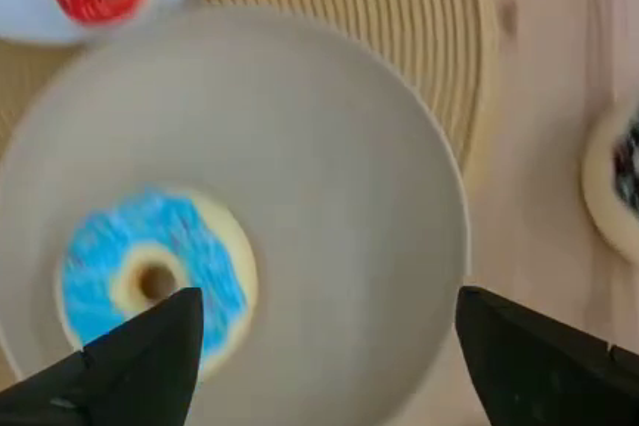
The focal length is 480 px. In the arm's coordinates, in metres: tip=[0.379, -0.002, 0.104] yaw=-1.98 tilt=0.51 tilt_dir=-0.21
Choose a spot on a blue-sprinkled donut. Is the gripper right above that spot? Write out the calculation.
Blue-sprinkled donut: pixel (154, 282)
Going straight down, the gripper lands at: (347, 310)
Gap right in the image ≈ -0.080 m
Gap up in the image ≈ 0.012 m
Image right, in the arm's axes = (cos(yaw), sin(yaw)) = (cos(-1.98), sin(-1.98)) = (-0.398, -0.917)
Image up, in the arm's axes = (-sin(yaw), cos(yaw)) = (0.917, -0.398)
Move = gap right * image right + gap up * image up = -0.080 * (-0.398, -0.917) + 0.012 * (0.917, -0.398) = (0.043, 0.069) m
New position = tip + move = (0.379, -0.002) + (0.043, 0.069) = (0.422, 0.067) m
Length of the move = sqrt(0.043^2 + 0.069^2) = 0.081 m
Lined up (within 0.02 m)? 0.081 >= 0.02, so no
